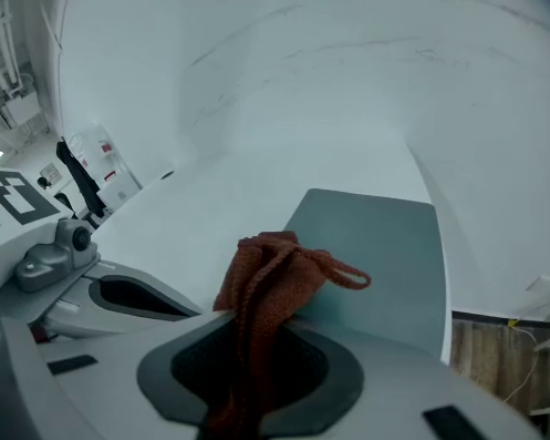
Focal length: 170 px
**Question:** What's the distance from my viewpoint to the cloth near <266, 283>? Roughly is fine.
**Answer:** 0.09 m

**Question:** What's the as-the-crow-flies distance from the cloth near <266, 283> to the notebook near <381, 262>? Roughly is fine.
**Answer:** 0.10 m

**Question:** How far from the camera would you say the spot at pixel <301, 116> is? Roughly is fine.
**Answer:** 0.39 m

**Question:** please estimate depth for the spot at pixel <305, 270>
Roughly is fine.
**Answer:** 0.09 m

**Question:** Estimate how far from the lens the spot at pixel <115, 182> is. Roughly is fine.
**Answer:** 0.97 m

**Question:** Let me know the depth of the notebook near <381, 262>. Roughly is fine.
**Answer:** 0.12 m

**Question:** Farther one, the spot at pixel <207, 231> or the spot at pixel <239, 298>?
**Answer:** The spot at pixel <207, 231>

